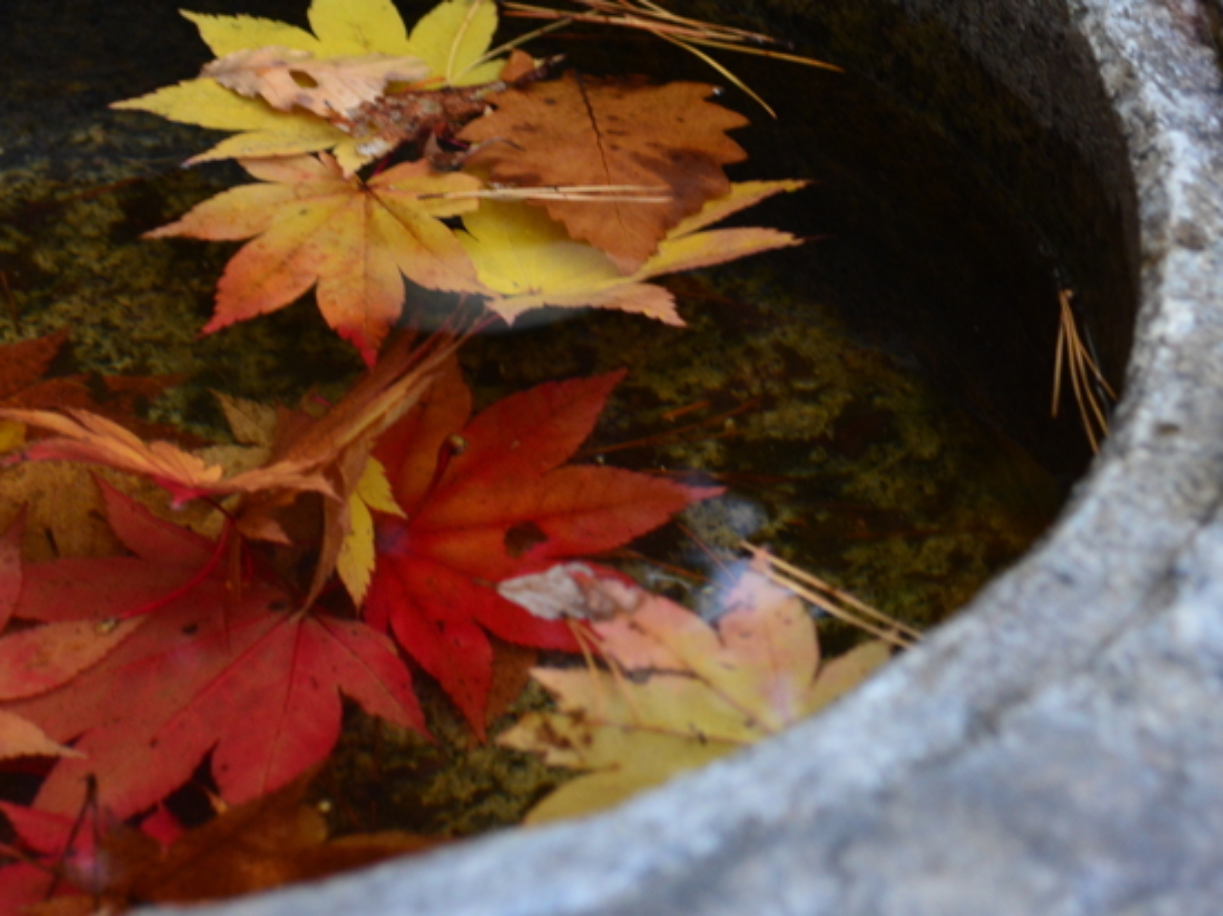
**Question:** The red maple leaf at (199, 671) — depth?
**Answer:** 34.2 centimetres

